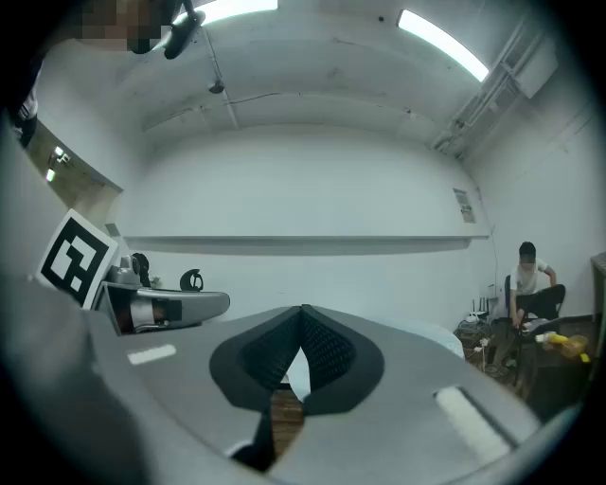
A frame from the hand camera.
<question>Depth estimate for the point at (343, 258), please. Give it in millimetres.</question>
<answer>1345 millimetres.</answer>
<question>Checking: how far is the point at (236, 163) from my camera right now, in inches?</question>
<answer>57 inches.</answer>
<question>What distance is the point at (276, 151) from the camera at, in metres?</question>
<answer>1.49 metres.</answer>
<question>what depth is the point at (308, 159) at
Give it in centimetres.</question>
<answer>146 centimetres.</answer>
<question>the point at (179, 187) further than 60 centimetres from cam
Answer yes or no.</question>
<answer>Yes.</answer>
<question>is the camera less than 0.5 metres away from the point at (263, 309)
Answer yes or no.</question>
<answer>No.</answer>
